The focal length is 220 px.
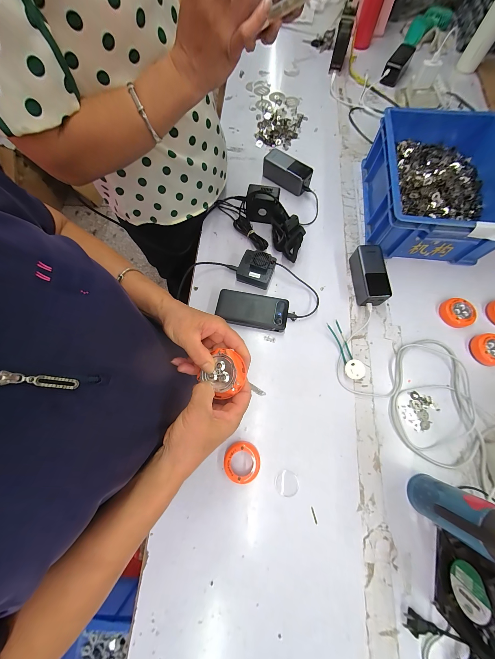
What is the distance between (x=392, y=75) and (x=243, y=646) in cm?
157.6

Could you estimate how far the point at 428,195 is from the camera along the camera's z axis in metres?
0.523

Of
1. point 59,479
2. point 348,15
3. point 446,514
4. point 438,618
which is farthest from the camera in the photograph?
point 348,15

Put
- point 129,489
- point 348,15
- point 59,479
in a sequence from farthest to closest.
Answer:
1. point 348,15
2. point 129,489
3. point 59,479

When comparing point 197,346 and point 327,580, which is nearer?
point 197,346

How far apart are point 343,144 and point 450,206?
38.3 centimetres

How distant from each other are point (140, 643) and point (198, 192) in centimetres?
80.6

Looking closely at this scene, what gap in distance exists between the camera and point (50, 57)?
0.813 ft

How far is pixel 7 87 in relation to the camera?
24.5 cm

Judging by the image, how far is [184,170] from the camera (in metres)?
0.441

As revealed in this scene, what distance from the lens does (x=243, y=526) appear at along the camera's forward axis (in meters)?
0.390

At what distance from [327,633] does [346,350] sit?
18.03 inches

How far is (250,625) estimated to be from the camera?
0.352 meters

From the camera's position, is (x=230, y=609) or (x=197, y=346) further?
(x=230, y=609)

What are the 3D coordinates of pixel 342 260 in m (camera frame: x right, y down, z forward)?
(0.237, -0.173, 0.558)

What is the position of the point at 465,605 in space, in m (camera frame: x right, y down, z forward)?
(0.309, 0.392, 0.316)

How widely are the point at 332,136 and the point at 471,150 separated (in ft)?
1.213

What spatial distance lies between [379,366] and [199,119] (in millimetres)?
599

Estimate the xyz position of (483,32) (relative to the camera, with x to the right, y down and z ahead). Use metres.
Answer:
(0.827, -1.044, 0.783)

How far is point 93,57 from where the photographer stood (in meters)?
0.286

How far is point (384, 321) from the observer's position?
507 millimetres

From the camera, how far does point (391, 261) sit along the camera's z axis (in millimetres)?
554
